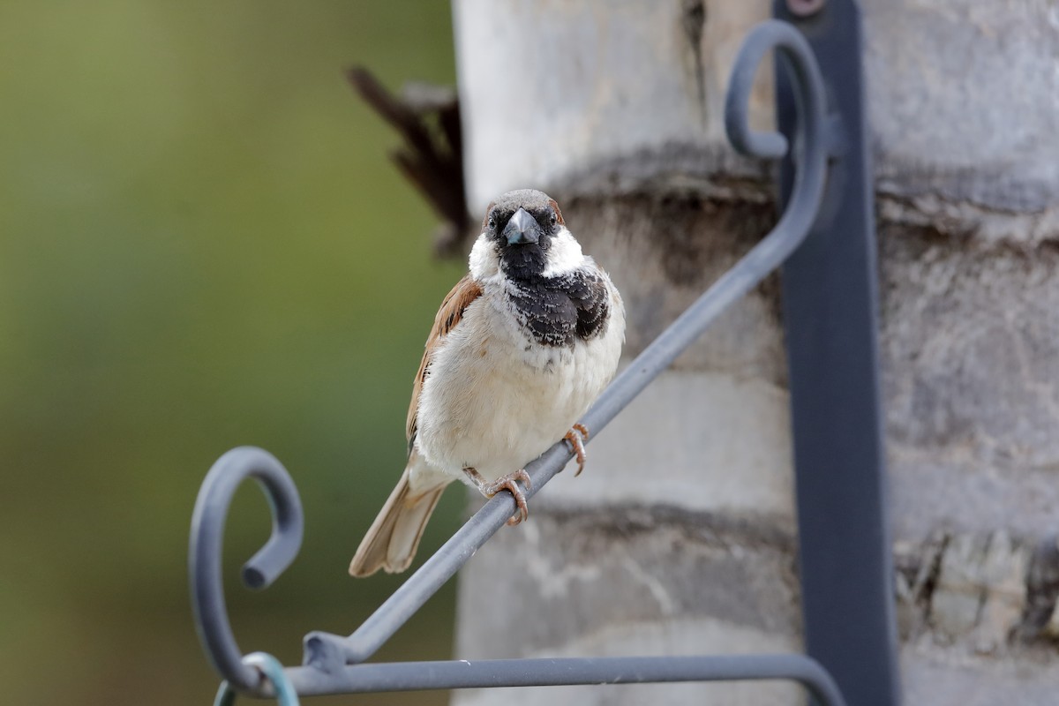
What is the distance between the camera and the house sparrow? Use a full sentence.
The image puts the house sparrow at a depth of 23.2 inches.
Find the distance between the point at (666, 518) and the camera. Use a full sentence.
The z-distance from the camera to the point at (666, 518) is 21.9 inches.
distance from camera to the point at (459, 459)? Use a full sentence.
In this image, the depth of the point at (459, 459) is roughly 24.5 inches.
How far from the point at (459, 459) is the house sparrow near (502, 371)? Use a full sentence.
The actual distance between the house sparrow near (502, 371) and the point at (459, 459) is close to 1.8 inches.
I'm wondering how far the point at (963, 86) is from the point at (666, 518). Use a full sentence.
As the crow flies, the point at (666, 518) to the point at (963, 86) is 5.9 inches.
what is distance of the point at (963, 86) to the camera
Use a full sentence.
The point at (963, 86) appears at a camera distance of 21.6 inches.
